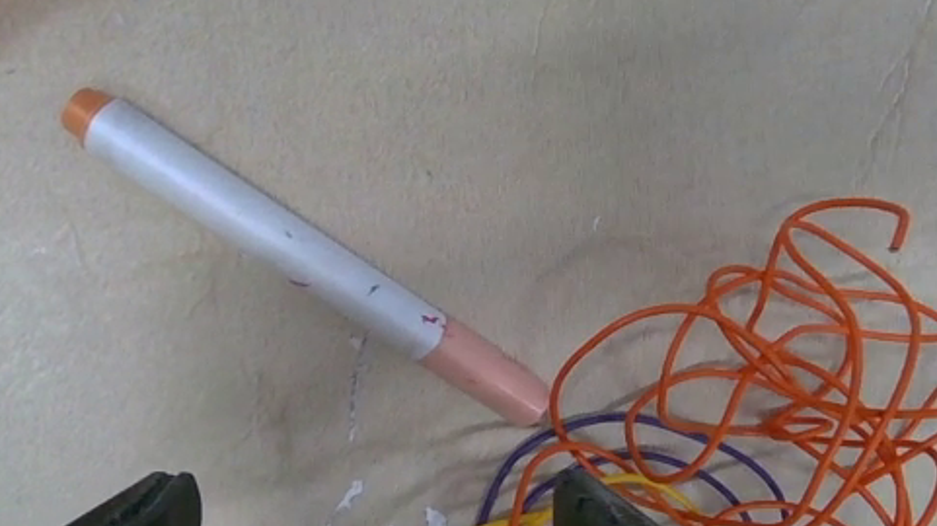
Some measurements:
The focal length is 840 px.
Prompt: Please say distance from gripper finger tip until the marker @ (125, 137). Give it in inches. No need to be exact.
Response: 4

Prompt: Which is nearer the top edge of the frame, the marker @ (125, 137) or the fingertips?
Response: the marker @ (125, 137)

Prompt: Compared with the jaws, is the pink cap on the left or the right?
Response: right

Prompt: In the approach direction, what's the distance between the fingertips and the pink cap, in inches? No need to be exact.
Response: 2

